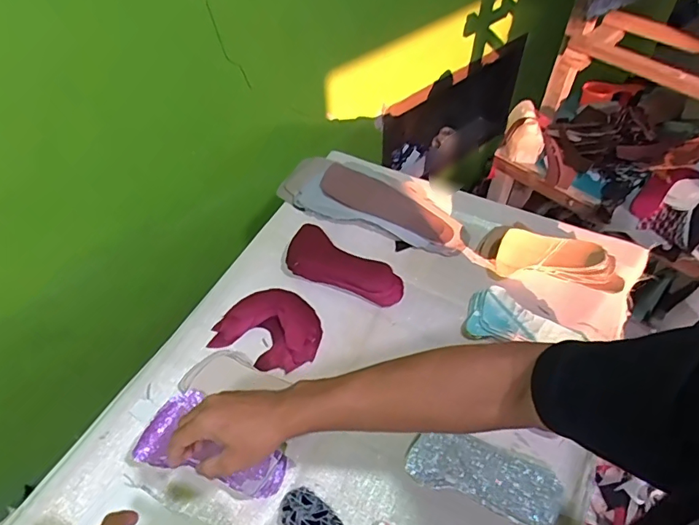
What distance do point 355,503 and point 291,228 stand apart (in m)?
0.454

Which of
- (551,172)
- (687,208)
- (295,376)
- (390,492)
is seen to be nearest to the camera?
(390,492)

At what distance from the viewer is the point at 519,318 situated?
709mm

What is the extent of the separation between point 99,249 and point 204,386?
0.444 metres

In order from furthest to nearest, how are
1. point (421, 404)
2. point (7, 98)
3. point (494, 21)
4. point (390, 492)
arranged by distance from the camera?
1. point (494, 21)
2. point (7, 98)
3. point (390, 492)
4. point (421, 404)

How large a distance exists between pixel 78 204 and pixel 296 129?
0.518 metres

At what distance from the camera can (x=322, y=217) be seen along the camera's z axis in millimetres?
871

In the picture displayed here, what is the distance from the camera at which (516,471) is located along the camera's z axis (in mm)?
568

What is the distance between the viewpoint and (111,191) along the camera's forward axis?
88.9 centimetres

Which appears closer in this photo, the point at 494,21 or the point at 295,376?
the point at 295,376

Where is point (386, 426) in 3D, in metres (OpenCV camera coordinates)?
(0.034, 0.149, 0.442)

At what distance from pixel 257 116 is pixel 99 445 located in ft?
2.398

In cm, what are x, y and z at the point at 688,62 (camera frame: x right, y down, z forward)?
(71.9, -42.4, 103.2)

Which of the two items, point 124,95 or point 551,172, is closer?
point 124,95

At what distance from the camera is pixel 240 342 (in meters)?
0.733

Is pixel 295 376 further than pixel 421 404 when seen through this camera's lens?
Yes

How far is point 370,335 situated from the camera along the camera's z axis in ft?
2.414

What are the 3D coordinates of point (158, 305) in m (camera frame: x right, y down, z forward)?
(-0.444, 0.101, 1.132)

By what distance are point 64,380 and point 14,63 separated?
0.676 metres

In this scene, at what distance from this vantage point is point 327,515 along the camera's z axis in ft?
1.873

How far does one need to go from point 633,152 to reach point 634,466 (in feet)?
2.947

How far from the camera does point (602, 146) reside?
1070 mm

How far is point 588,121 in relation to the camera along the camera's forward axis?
1135 mm
